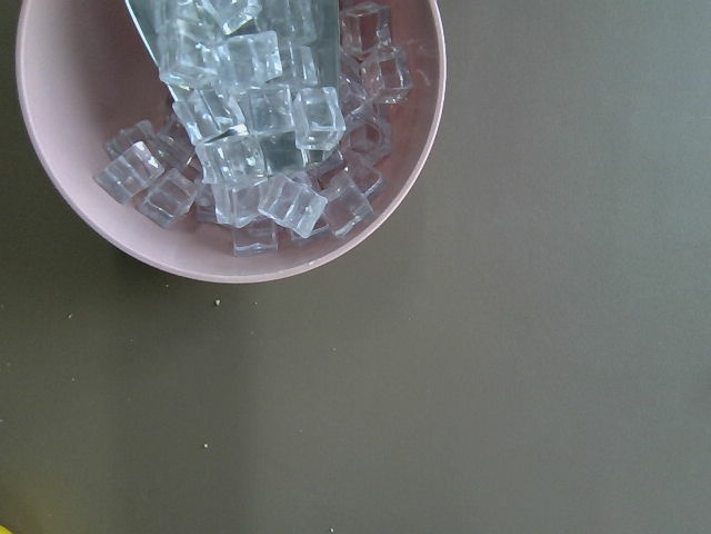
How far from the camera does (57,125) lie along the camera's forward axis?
0.827 feet

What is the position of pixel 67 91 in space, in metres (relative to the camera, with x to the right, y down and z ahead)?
(-0.147, -0.088, 0.261)

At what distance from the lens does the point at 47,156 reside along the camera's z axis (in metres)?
0.240

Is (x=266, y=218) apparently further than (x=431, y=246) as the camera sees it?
No

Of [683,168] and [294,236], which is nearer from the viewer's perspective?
[294,236]

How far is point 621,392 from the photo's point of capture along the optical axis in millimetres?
354

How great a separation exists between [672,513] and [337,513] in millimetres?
238

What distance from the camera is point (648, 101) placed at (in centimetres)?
33.7

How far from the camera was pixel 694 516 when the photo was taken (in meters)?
0.363

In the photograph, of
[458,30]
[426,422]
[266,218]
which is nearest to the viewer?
[266,218]

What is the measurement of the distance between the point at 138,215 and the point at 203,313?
0.295 ft

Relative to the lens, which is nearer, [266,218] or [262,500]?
[266,218]

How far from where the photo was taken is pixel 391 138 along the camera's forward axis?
11.55 inches

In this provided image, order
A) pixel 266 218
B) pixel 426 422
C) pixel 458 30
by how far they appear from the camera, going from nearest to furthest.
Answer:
pixel 266 218, pixel 458 30, pixel 426 422

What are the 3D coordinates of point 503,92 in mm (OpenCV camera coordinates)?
(96, -112, 335)

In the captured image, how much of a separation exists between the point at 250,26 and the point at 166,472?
0.289 m

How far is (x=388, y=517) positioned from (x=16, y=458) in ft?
0.850

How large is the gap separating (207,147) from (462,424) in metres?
0.244

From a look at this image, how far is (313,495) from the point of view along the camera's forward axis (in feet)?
1.169

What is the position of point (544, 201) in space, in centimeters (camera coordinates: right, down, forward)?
(12.5, -4.2, 34.1)

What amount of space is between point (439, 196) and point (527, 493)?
21.6 centimetres

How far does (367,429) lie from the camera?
35.3cm

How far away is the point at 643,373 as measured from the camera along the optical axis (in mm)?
353
